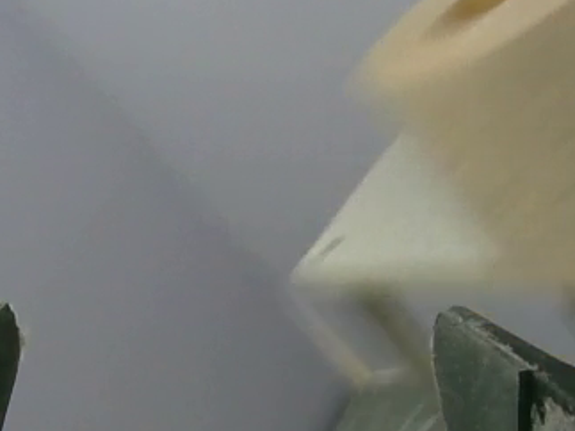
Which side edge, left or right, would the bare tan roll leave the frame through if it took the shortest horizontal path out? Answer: Right
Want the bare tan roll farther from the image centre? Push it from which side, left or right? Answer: Left
